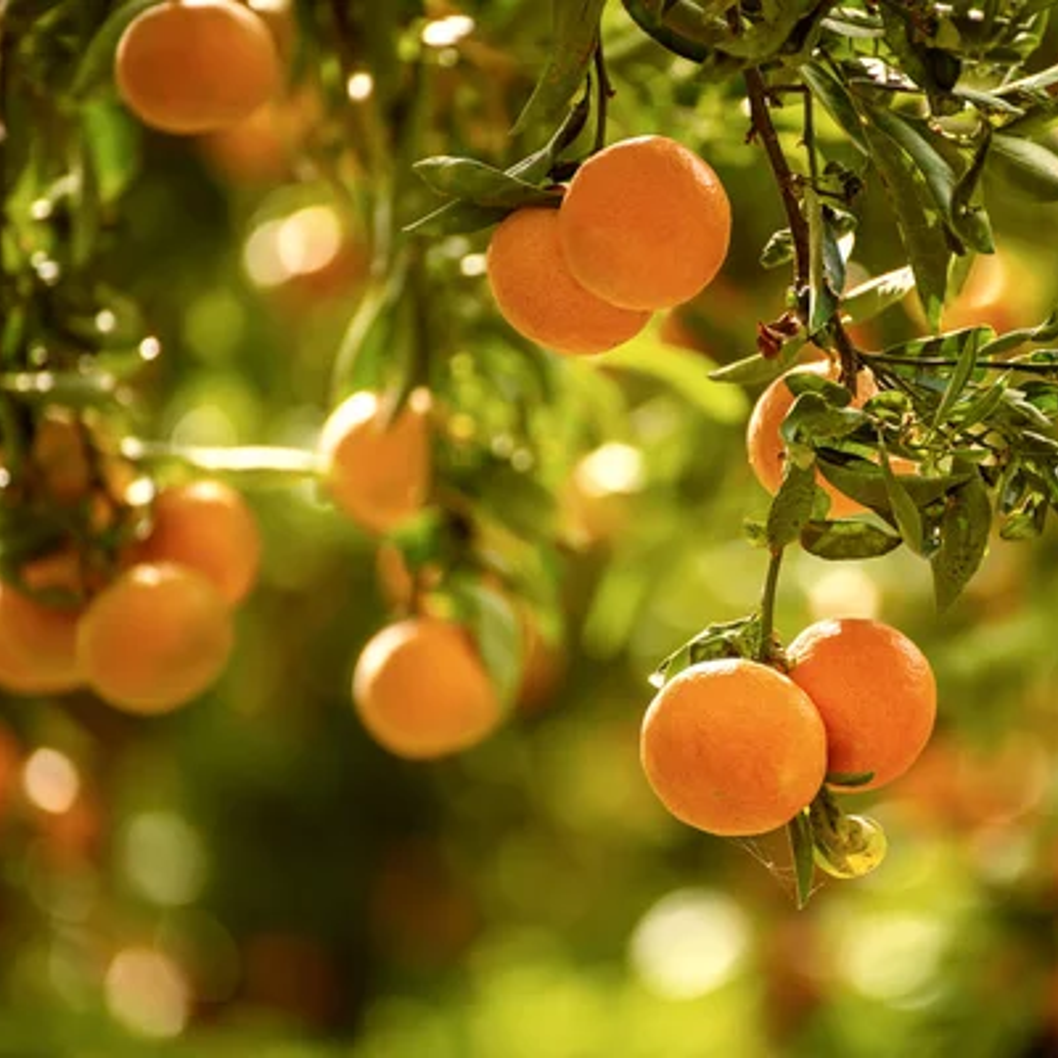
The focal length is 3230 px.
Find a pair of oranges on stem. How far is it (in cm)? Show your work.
Location: (792, 733)
Edges: (649, 781), (935, 686)
Size in pixels = √((935 - 649)² + (781 - 686)²) = 301 px
Physical size ≈ 10.5 cm
Distance = focal length × physical size / size in pixels = 3230 × 10.5 / 301 = 112.7 cm
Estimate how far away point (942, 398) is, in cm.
109.8
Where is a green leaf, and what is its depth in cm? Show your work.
Location: (916, 223)
Edges: (882, 133), (937, 324)
Size in pixels = √((937 - 882)² + (324 - 133)²) = 199 px
Physical size ≈ 6.9 cm
Distance = focal length × physical size / size in pixels = 3230 × 6.9 / 199 = 112.0 cm
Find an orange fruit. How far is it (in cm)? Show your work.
Location: (733, 747)
Edges: (641, 723), (823, 773)
Size in pixels = √((823 - 641)² + (773 - 723)²) = 189 px
Physical size ≈ 6.6 cm
Distance = focal length × physical size / size in pixels = 3230 × 6.6 / 189 = 112.8 cm
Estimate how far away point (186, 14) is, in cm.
140.5
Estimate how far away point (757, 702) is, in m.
1.11
